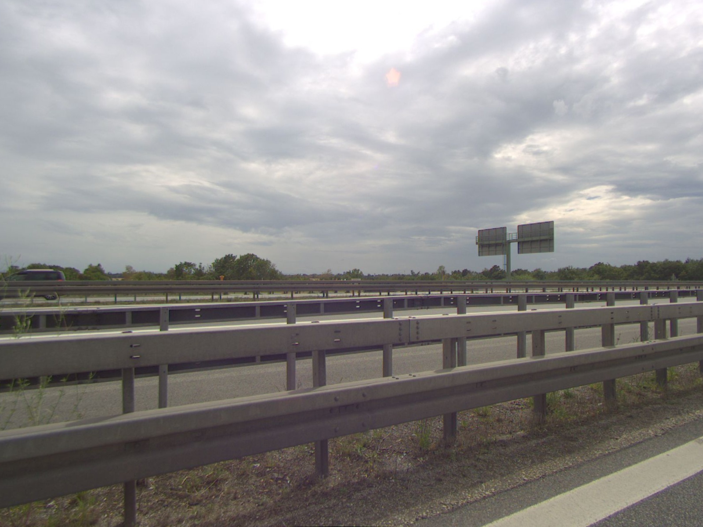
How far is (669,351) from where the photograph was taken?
5508 mm

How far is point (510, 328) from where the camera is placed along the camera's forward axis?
4.17 metres

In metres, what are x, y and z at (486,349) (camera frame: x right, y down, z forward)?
(2.61, 1.60, 8.42)

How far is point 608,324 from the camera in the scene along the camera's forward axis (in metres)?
5.39

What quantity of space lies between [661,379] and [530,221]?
209ft

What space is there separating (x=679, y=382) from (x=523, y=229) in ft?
210

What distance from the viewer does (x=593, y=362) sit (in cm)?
463

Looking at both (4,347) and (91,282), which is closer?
(4,347)

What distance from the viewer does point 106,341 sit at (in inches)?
328

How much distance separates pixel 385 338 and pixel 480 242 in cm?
7330

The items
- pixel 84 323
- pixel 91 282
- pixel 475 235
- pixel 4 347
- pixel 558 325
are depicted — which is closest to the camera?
pixel 84 323

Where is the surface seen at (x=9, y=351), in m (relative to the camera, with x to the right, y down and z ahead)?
(-5.86, 1.45, 7.27)

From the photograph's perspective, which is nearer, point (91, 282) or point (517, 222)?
point (91, 282)

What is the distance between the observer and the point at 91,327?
3.83 metres

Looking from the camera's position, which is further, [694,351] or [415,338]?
[694,351]

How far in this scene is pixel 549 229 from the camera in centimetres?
6244

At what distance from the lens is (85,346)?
7.82m

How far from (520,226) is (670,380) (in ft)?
211

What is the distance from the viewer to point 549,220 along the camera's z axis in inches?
2466

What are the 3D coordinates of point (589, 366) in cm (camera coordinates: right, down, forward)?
(249, 103, 458)

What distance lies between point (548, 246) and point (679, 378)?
61.2 meters

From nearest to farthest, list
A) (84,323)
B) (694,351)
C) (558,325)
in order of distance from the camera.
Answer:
(84,323) → (558,325) → (694,351)

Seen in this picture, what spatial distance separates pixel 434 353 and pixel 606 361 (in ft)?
11.4
